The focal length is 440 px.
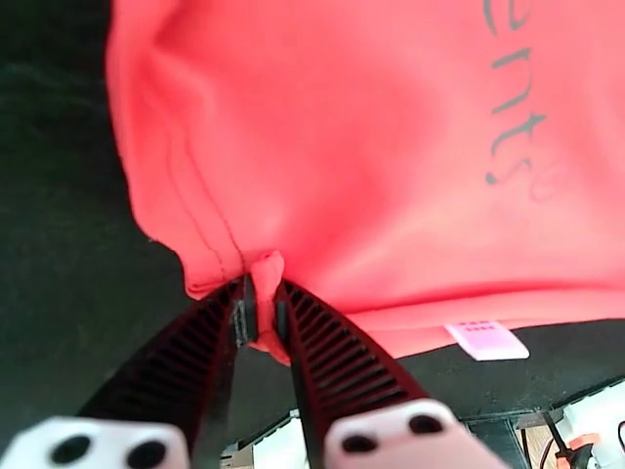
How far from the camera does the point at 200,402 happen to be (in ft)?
0.277

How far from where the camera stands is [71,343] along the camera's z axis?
15.9 cm

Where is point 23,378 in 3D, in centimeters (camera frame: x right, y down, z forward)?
(-10.8, 5.8, 17.2)

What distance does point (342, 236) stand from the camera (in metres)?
0.136

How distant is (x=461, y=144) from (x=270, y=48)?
0.205 feet

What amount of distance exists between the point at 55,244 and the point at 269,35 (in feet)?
0.274

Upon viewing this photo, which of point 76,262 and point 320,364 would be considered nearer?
point 320,364

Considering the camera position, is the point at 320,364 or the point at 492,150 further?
the point at 492,150

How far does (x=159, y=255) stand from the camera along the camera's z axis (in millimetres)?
134

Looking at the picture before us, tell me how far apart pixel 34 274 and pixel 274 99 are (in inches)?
3.56

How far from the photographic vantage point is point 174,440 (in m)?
0.072

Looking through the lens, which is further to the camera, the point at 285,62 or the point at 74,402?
the point at 74,402

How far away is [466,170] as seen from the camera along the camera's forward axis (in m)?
0.135

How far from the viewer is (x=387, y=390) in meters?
0.088

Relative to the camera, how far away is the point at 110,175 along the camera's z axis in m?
0.113

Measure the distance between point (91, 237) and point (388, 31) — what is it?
0.095 metres

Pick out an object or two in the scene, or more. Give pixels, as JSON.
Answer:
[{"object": "white garment label", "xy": [486, 341]}]

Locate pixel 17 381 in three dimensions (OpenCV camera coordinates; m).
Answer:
(-0.111, 0.060, 0.173)
